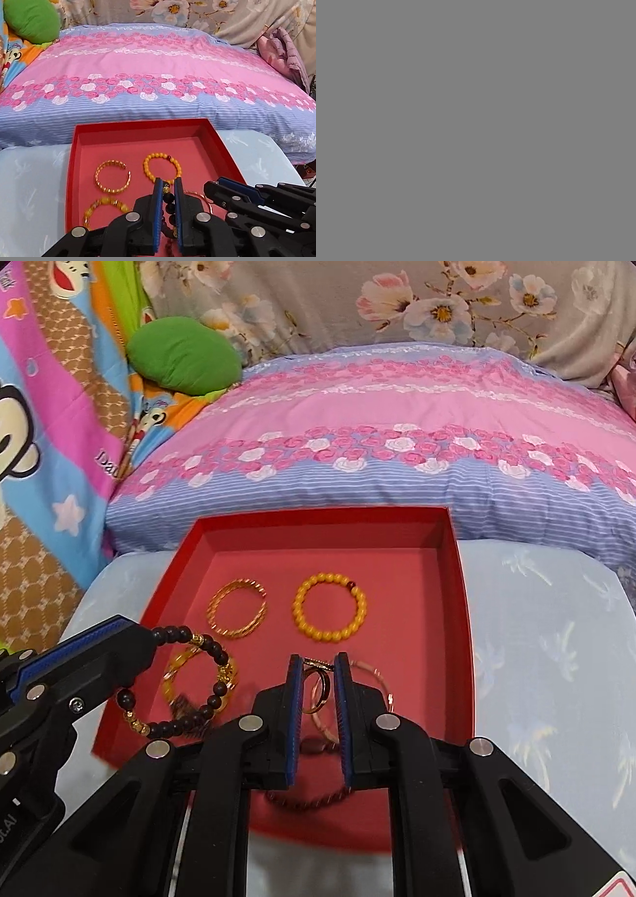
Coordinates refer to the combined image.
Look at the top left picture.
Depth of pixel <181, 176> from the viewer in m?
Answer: 0.282m
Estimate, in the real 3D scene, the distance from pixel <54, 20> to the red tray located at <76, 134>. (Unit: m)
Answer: 0.707m
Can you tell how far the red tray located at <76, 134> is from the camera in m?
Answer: 0.265m
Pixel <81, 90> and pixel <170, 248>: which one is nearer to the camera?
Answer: pixel <170, 248>
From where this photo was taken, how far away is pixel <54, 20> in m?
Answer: 0.603m
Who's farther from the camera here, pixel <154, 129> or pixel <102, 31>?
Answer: pixel <102, 31>
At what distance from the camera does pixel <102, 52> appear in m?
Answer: 0.568m
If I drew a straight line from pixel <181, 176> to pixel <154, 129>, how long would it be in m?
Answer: 0.096m
